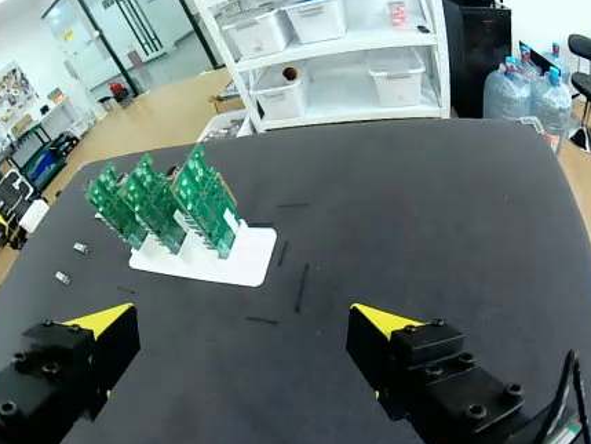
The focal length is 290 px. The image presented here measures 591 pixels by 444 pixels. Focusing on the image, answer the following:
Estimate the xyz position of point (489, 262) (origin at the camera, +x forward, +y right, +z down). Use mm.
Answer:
(260, 211, 46)

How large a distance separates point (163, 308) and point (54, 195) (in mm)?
3276

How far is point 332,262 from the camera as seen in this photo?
31.8cm

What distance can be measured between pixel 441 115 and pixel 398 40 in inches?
19.06

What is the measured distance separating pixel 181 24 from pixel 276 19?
253.2 centimetres

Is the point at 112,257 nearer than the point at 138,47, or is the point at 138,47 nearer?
the point at 112,257

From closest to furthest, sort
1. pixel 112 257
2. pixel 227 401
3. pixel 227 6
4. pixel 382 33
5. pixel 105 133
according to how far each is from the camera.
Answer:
1. pixel 227 401
2. pixel 112 257
3. pixel 382 33
4. pixel 227 6
5. pixel 105 133

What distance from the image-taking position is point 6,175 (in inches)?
73.92

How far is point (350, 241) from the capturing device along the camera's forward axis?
1.078ft

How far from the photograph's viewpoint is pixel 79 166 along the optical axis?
8.676 feet

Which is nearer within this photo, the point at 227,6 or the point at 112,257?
the point at 112,257

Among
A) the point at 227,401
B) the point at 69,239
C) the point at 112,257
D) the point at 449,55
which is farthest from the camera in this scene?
the point at 449,55

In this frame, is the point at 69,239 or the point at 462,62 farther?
the point at 462,62

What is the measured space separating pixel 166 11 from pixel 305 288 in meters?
3.86

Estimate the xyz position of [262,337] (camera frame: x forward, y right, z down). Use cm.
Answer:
(28.2, -3.1, 11.9)

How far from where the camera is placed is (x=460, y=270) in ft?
0.88

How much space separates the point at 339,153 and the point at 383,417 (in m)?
0.35

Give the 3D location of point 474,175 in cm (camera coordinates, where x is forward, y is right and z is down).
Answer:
(33.1, 24.1, -5.6)

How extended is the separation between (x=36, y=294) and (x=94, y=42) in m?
4.42

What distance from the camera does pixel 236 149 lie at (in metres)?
0.51

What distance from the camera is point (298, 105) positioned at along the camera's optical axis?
1536 millimetres

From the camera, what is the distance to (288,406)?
9.02 inches

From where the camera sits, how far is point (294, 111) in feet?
5.18
